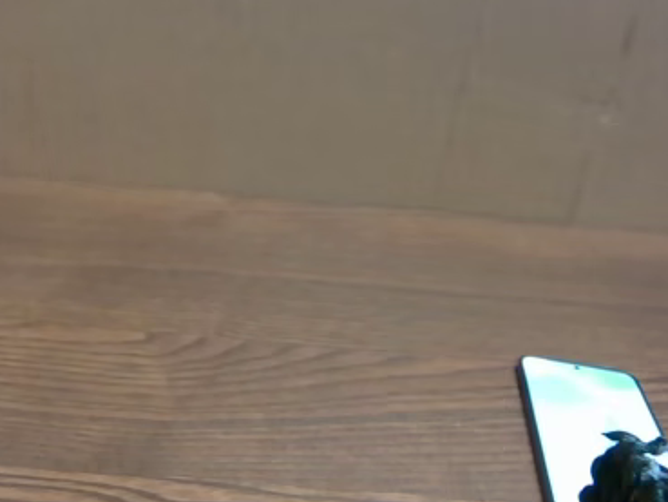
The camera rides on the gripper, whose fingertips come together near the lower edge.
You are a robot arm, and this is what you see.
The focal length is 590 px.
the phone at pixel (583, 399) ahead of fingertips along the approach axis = 0.225 m
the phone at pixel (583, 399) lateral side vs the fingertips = right
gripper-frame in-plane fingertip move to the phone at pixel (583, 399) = 0.194 m right, 0.158 m down
